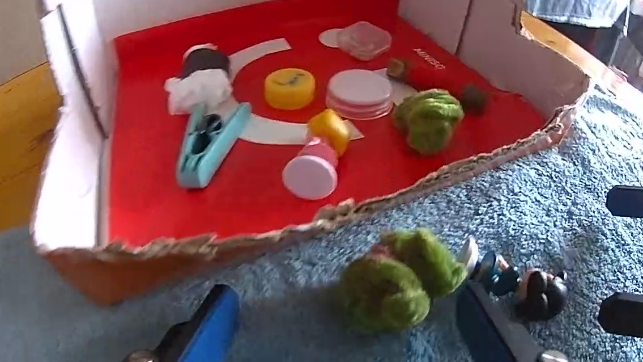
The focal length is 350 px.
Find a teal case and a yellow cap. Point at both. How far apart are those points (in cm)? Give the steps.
Teal case: pixel (213, 147), depth ≈ 15.2 cm
Yellow cap: pixel (290, 89), depth ≈ 18.8 cm
Difference in the image plane ≈ 4.8 cm
Depth difference = 18.8 - 15.2 = 3.6 cm
Straight-line distance = √(difference in the image plane² + depth difference²) = √(4.8² + 3.6²) = 6.0 cm
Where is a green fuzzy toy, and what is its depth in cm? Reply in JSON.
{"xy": [394, 281], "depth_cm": 10.5}
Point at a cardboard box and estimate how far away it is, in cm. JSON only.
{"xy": [74, 258], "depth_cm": 8.2}
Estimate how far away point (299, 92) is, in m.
0.19
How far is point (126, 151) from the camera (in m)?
0.17
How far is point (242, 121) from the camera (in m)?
0.18
